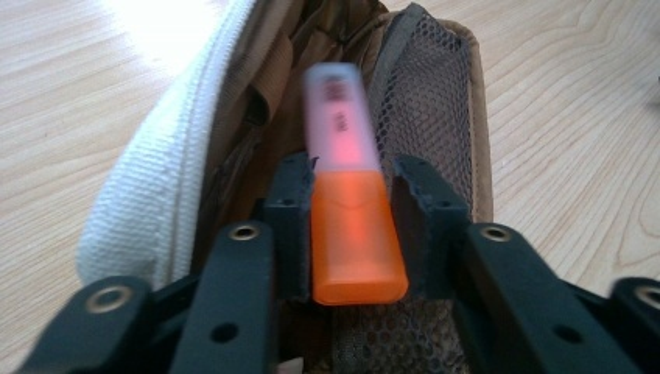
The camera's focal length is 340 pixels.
line length the orange highlighter located at <354, 234> to the point at <629, 187>: 19.6 cm
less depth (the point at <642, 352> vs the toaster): No toaster visible
depth of the open pouch located at <436, 94>: 16.4 cm
